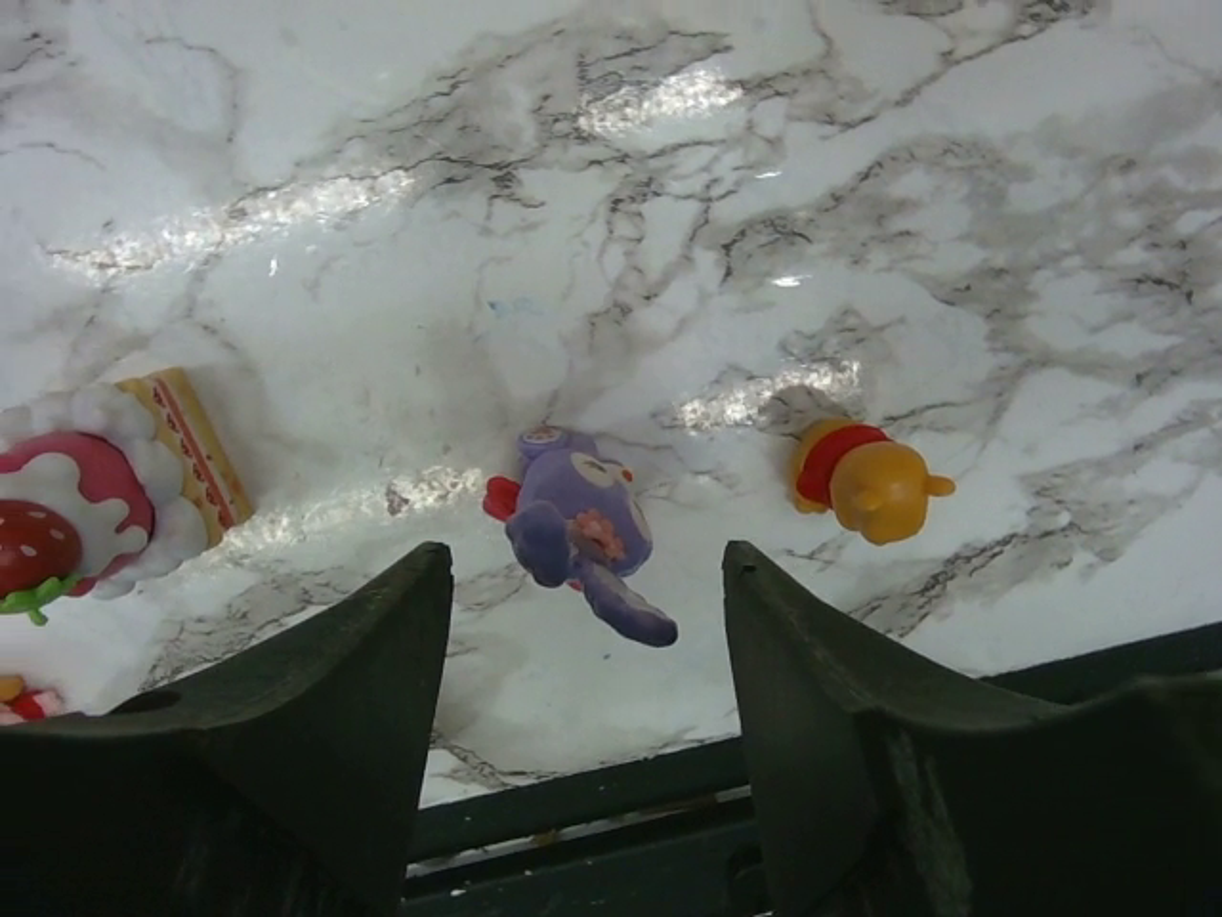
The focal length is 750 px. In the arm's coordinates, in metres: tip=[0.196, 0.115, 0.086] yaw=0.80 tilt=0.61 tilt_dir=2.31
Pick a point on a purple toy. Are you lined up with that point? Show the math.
Purple toy: pixel (577, 530)
Where the gripper would land, going straight down: (585, 549)
Offset right in the image ≈ -0.002 m
Offset up in the image ≈ 0.002 m
Image right, in the arm's axes = (cos(yaw), sin(yaw)) = (cos(0.80), sin(0.80)) = (0.697, 0.717)
Image up, in the arm's axes = (-sin(yaw), cos(yaw)) = (-0.717, 0.697)
Move = offset right * image right + offset up * image up = -0.002 * (0.697, 0.717) + 0.002 * (-0.717, 0.697) = (-0.003, 0.000) m
Goal = tip + move = (0.196, 0.115) + (-0.003, 0.000) = (0.193, 0.115) m
Distance to move = sqrt((-0.003)^2 + 0.000^2) = 0.003 m
Lined up (within 0.02 m)? 0.003 < 0.02, so yes
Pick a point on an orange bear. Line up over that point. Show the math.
Orange bear: pixel (869, 482)
Where the gripper would land, going straight down: (585, 549)
Offset right in the image ≈ 0.070 m
Offset up in the image ≈ 0.004 m
Image right, in the arm's axes = (cos(yaw), sin(yaw)) = (cos(0.80), sin(0.80)) = (0.697, 0.717)
Image up, in the arm's axes = (-sin(yaw), cos(yaw)) = (-0.717, 0.697)
Move = offset right * image right + offset up * image up = 0.070 * (0.697, 0.717) + 0.004 * (-0.717, 0.697) = (0.046, 0.053) m
Goal = tip + move = (0.196, 0.115) + (0.046, 0.053) = (0.242, 0.168) m
Distance to move = sqrt(0.046^2 + 0.053^2) = 0.070 m
Already lined up (within 0.02 m)? 0.070 >= 0.02, so no
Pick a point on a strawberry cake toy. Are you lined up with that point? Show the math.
Strawberry cake toy: pixel (77, 507)
Where the gripper would land, going straight down: (585, 549)
Offset right in the image ≈ -0.109 m
Offset up in the image ≈ 0.008 m
Image right, in the arm's axes = (cos(yaw), sin(yaw)) = (cos(0.80), sin(0.80)) = (0.697, 0.717)
Image up, in the arm's axes = (-sin(yaw), cos(yaw)) = (-0.717, 0.697)
Move = offset right * image right + offset up * image up = -0.109 * (0.697, 0.717) + 0.008 * (-0.717, 0.697) = (-0.082, -0.073) m
Goal = tip + move = (0.196, 0.115) + (-0.082, -0.073) = (0.114, 0.042) m
Distance to move = sqrt((-0.082)^2 + (-0.073)^2) = 0.110 m
Lined up (within 0.02 m)? 0.110 >= 0.02, so no
